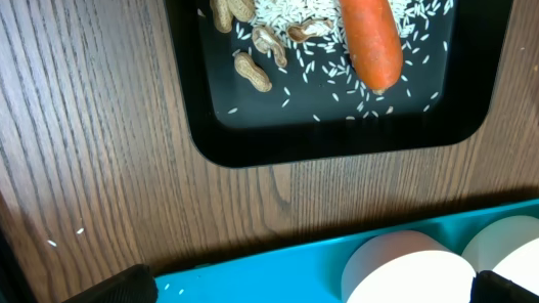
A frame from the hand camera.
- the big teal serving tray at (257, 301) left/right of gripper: Left
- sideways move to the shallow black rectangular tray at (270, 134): Left by 3.0 cm
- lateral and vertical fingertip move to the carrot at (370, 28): Right by 3.2 cm and up by 6.0 cm
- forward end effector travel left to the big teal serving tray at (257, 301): 14.5 cm
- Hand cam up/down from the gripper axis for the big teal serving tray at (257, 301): Down
